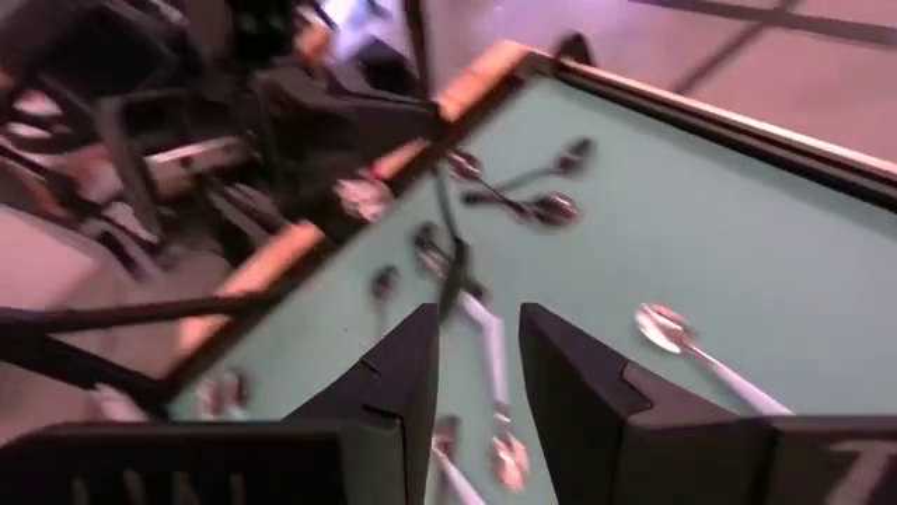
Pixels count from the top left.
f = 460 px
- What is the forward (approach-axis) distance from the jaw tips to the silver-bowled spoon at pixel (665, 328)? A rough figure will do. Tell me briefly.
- 227 mm along the approach axis.
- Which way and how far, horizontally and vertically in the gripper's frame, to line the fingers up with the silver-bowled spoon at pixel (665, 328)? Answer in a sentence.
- You'd move 166 mm right and 132 mm down.
